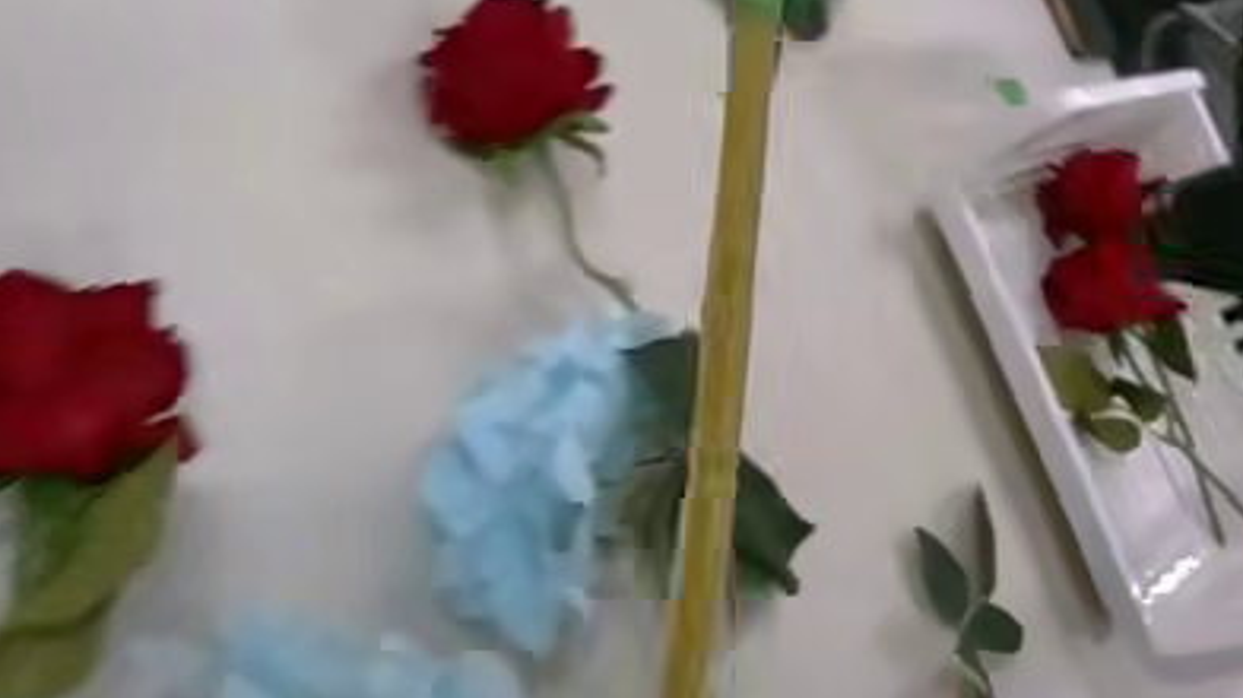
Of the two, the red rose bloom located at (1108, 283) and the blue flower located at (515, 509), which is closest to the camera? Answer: the blue flower
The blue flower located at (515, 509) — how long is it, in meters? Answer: 0.123 meters
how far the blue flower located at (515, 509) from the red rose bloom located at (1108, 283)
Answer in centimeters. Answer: 52.2 centimeters
